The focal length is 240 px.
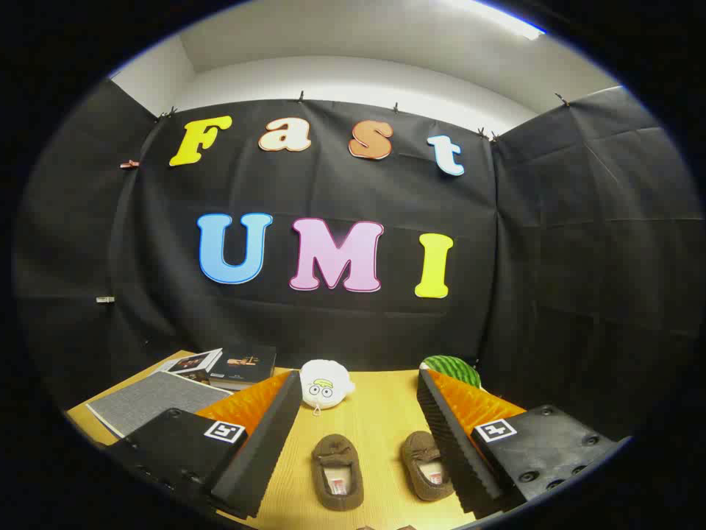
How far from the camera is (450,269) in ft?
3.299

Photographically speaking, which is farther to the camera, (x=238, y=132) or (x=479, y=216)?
(x=479, y=216)

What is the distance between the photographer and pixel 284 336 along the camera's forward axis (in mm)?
889

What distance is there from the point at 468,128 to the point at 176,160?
1.512m

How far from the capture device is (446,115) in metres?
1.013

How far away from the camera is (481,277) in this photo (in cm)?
103.3

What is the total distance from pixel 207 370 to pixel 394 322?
73.4 centimetres

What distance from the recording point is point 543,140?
0.691 m

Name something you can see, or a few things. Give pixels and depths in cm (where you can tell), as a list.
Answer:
- small white plush toy (324, 384): 53.7 cm
- watermelon-patterned ball (452, 369): 53.3 cm
- wooden tabletop (373, 419): 47.2 cm
- grey mat (148, 405)

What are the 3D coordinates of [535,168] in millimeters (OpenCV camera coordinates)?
(822, -521, 784)

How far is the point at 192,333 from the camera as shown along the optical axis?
81.9 cm

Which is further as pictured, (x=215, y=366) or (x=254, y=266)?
(x=254, y=266)

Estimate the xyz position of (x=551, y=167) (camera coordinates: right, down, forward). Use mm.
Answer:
(848, -504, 692)

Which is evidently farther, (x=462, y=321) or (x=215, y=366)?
(x=462, y=321)

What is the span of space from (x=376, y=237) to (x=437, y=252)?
282 mm

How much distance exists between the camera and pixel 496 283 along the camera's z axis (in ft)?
3.375

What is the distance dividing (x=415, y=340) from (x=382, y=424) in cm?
56.9

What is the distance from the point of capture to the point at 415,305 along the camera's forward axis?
979 mm
